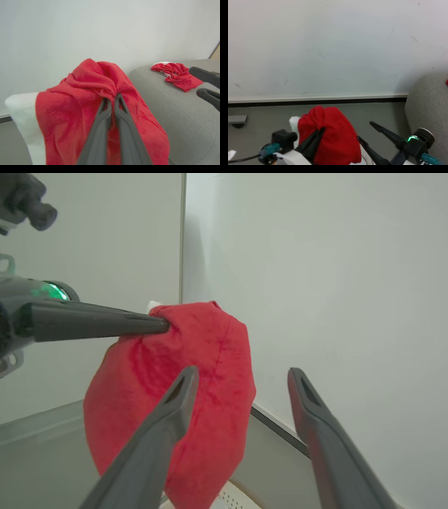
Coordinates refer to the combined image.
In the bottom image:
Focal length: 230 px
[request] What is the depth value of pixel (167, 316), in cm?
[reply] The camera is 17.2 centimetres from pixel (167, 316).
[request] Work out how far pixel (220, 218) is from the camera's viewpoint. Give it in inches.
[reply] 34.7 inches or so.
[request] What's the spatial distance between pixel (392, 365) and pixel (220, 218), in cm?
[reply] 76.6 centimetres
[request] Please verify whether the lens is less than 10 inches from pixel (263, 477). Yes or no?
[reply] no
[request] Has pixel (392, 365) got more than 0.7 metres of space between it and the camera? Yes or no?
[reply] no
